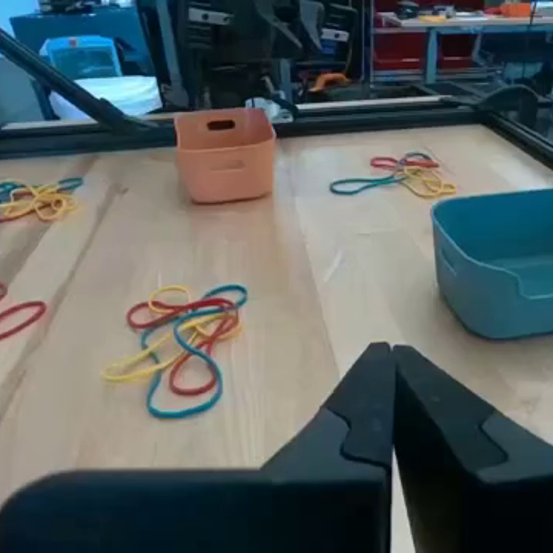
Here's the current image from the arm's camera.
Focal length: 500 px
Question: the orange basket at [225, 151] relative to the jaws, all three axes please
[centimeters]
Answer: left by 12.8 cm, then up by 0.5 cm, then forward by 38.9 cm

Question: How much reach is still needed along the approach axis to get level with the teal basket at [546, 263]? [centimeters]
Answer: 27.7 cm

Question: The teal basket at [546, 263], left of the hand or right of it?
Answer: right

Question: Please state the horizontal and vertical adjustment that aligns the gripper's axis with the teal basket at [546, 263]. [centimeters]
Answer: right by 14.6 cm, then down by 6.9 cm

